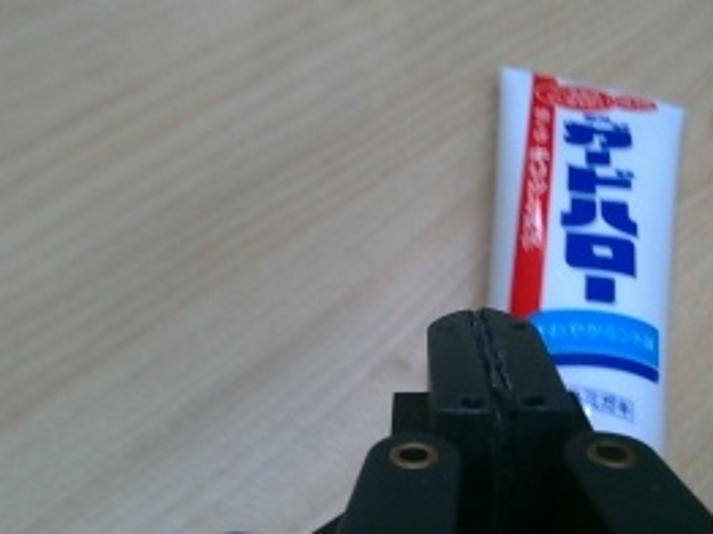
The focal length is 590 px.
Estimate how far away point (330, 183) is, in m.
0.179
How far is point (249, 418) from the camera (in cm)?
15.0
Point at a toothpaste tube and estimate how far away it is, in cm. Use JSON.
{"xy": [589, 143], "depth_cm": 16.5}
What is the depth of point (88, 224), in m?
0.169
